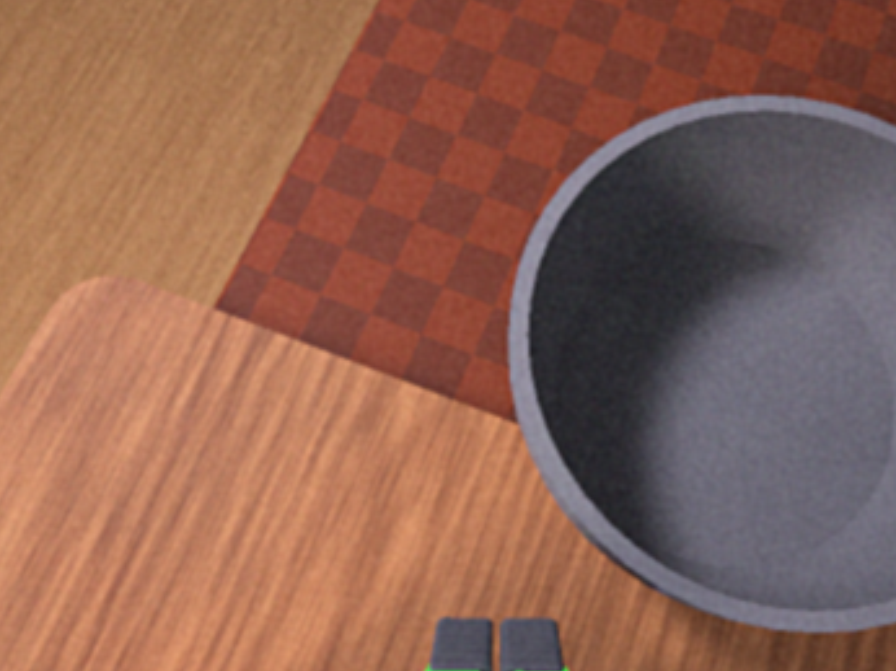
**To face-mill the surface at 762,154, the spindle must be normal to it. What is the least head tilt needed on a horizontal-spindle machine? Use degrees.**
7

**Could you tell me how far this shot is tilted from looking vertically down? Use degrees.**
19

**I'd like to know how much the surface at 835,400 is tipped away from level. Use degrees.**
0

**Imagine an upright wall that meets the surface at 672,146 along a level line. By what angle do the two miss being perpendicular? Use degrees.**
87

